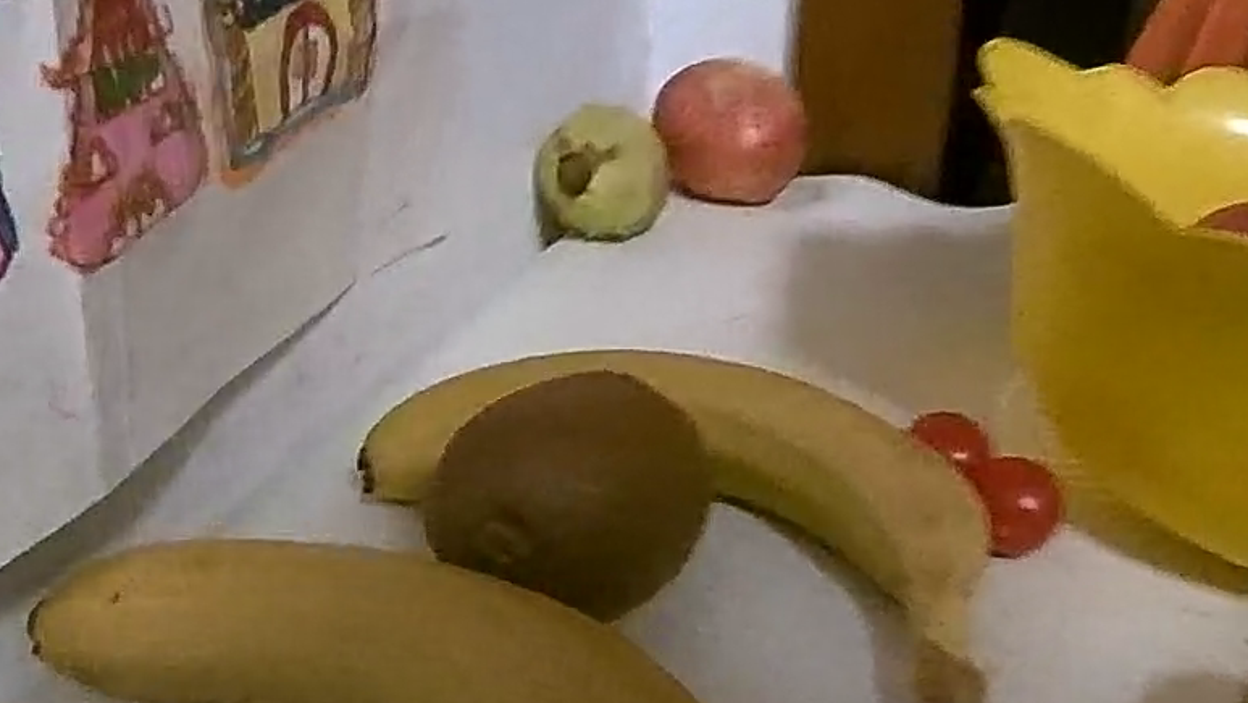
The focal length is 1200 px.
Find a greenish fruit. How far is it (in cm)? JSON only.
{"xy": [599, 168], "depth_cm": 43.4}
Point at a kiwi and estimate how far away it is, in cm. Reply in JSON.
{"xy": [573, 490], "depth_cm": 23.6}
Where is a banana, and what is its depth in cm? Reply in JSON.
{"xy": [538, 702], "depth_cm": 19.7}
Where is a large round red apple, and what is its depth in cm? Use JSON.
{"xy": [735, 133], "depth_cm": 47.9}
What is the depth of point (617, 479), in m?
0.240
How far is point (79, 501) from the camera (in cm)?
22.1
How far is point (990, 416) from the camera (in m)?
0.353
